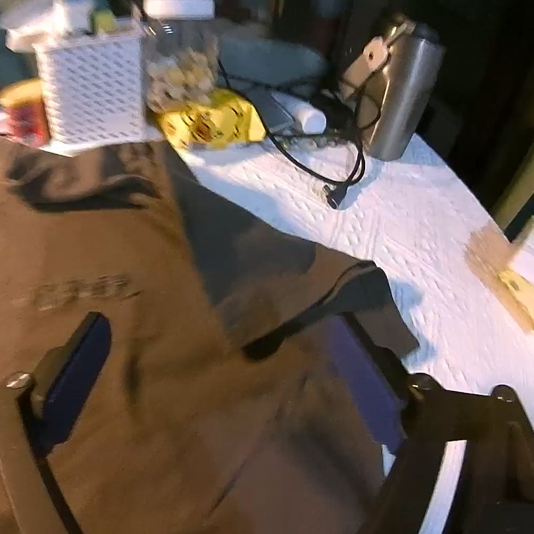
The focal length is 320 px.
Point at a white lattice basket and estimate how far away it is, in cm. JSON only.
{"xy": [91, 78], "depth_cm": 25.4}
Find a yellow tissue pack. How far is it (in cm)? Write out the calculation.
Pixel: (219, 123)
Opposite edges: (160, 129), (256, 111)
Apparent span = sqrt((256 - 160)^2 + (129 - 111)^2) = 98 px
True span: about 9.6 cm
Depth = focal length * true span / apparent span = 320 * 9.6 / 98 = 31.3 cm
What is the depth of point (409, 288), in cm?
21.2
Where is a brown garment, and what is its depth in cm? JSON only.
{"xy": [219, 440], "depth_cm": 13.5}
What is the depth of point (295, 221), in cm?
25.4
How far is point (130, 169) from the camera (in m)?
0.244
